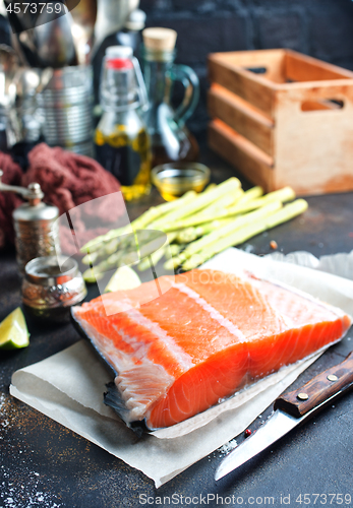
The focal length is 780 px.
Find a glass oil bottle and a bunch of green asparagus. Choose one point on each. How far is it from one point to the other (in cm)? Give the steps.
Glass oil bottle: pixel (123, 123), depth ≈ 83.3 cm
Bunch of green asparagus: pixel (191, 229), depth ≈ 76.5 cm
Difference in the image plane ≈ 13.6 cm
Depth difference = 83.3 - 76.5 = 6.8 cm
Distance = sqrt(difference in the image plane^2 + depth difference^2) = sqrt(13.6^2 + 6.8^2) = 15.2 cm
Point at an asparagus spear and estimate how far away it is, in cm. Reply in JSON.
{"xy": [240, 206], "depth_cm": 80.9}
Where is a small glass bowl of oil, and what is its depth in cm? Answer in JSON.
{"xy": [179, 179], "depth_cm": 86.2}
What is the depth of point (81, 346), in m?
0.638
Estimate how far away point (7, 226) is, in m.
0.762
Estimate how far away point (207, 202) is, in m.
0.814
